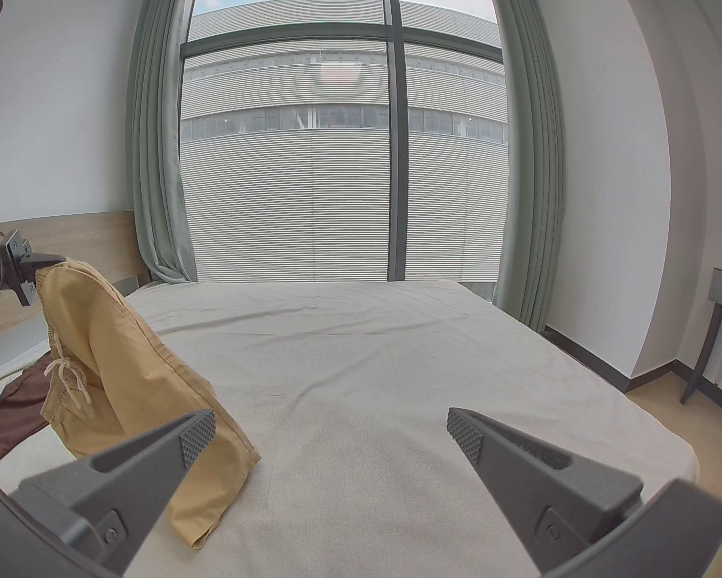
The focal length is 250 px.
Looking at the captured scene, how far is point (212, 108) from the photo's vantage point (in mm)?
1167

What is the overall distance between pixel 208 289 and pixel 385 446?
1248 mm

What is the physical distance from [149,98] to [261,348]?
162.5cm

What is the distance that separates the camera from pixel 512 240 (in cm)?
144.4

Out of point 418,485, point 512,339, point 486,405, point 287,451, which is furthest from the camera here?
point 512,339

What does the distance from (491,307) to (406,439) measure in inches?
34.79

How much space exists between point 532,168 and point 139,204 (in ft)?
7.88

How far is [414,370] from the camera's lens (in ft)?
2.06

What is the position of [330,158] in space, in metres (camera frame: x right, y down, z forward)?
(-0.174, -0.787, 1.396)

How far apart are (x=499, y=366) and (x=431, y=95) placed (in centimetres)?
153.1

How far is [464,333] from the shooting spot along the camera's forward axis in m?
0.84

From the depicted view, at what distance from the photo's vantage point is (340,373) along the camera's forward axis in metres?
0.61

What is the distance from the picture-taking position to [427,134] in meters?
1.34

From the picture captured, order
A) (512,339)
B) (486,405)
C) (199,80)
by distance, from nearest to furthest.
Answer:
(486,405)
(512,339)
(199,80)

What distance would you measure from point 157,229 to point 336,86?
4.589ft

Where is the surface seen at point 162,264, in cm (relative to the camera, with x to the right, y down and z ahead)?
(-120.0, -15.0, 123.7)

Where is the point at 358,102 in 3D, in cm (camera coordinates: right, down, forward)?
(0.8, -114.8, 132.7)

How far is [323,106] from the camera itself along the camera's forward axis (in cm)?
129.9

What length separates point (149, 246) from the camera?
115.2 cm

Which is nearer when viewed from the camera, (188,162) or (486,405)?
(486,405)

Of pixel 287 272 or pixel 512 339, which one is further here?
pixel 287 272

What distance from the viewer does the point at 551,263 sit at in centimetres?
150.1
